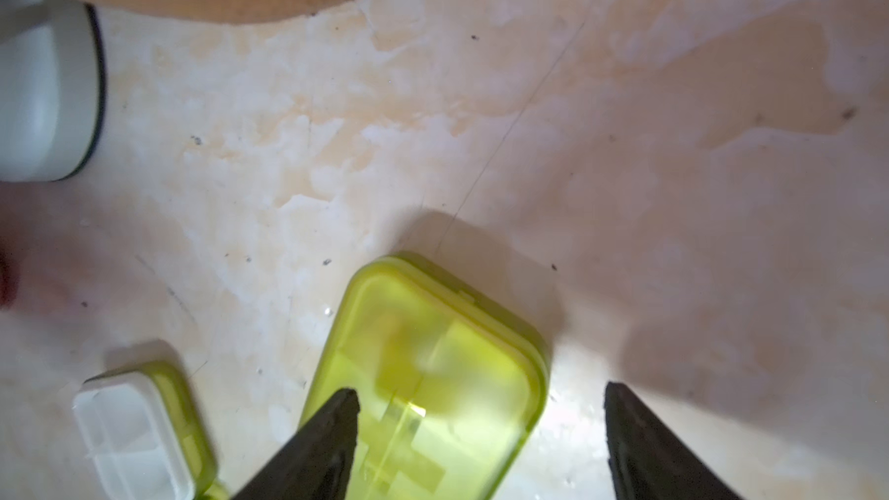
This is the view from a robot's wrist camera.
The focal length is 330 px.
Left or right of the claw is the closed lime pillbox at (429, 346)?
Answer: Left.
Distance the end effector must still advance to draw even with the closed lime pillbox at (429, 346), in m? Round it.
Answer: 0.01 m.
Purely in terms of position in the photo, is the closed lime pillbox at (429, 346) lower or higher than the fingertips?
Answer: Higher.
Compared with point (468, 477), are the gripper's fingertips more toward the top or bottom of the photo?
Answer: Top.
